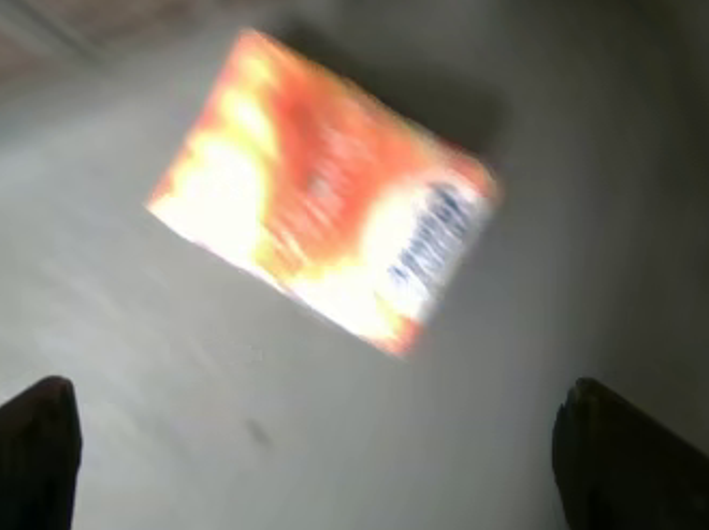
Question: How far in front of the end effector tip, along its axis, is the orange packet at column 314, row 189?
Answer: About 8.9 centimeters, forward only.

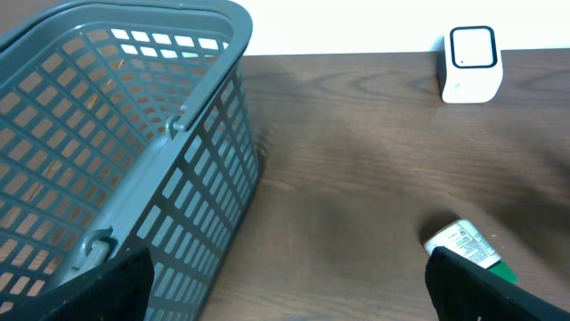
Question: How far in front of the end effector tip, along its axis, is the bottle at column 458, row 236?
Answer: About 20.1 centimeters, forward only.

